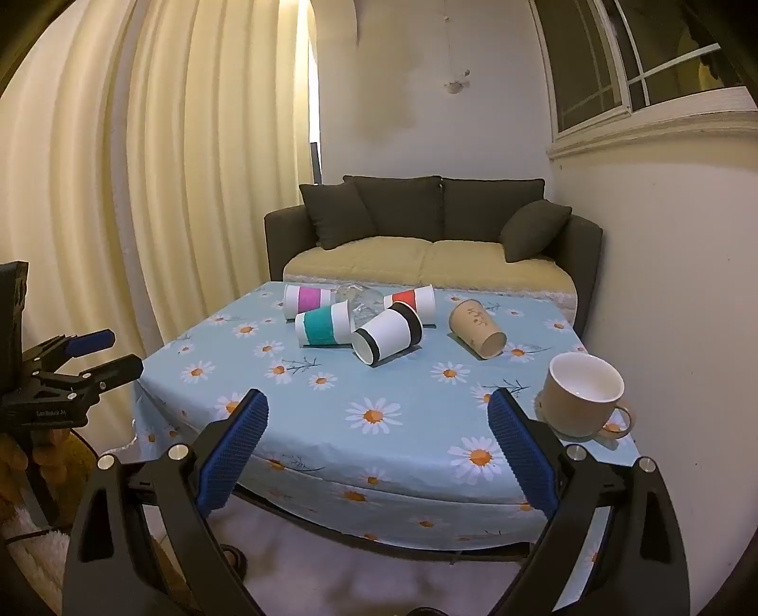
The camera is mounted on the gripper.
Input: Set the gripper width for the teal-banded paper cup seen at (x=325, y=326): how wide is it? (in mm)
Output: 61 millimetres
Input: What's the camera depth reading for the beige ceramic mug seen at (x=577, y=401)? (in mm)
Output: 231 millimetres
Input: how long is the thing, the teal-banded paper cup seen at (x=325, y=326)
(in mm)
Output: 95 millimetres
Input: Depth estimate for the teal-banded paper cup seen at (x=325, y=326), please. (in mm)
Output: 454 millimetres
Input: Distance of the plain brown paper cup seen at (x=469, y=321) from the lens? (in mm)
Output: 433 millimetres
